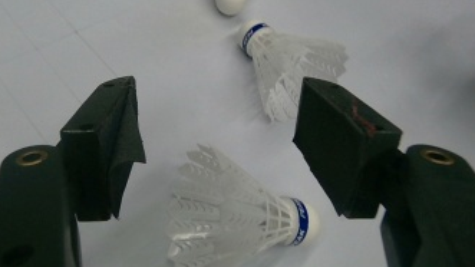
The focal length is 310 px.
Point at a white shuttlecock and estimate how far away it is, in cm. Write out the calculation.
Position in the image: (290, 56)
Edge pixels: (257, 75), (337, 44)
Size in the image = √((337 - 257)² + (75 - 44)²) = 86 px
Actual size ≈ 5.4 cm
Distance from the camera = focal length × actual size / size in the image = 310 × 5.4 / 86 = 19.5 cm
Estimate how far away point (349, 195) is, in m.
0.08
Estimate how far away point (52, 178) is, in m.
0.07
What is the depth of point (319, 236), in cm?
18.5
